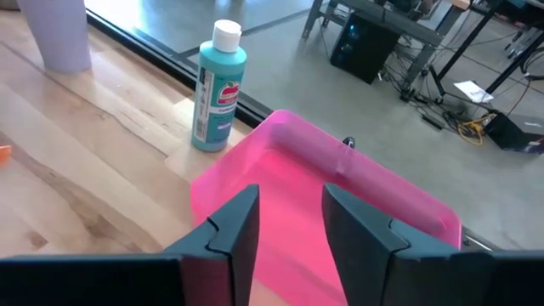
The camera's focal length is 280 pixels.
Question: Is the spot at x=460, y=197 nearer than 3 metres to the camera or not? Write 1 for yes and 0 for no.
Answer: 1

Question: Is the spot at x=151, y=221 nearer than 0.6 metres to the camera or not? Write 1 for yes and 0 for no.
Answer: 1

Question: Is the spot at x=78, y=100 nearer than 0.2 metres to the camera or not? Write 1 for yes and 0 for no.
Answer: 0

